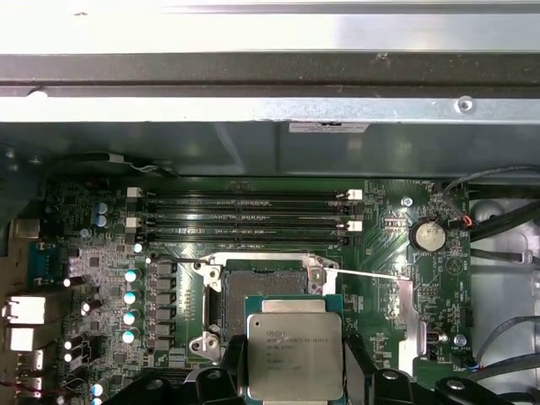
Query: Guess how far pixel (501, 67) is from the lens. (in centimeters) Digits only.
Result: 8.6
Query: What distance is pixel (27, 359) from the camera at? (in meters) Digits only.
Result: 0.218
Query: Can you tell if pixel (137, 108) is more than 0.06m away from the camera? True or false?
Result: true
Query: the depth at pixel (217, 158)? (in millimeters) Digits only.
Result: 187
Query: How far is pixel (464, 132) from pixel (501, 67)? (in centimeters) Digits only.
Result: 4.7
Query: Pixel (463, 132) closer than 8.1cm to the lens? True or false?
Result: false
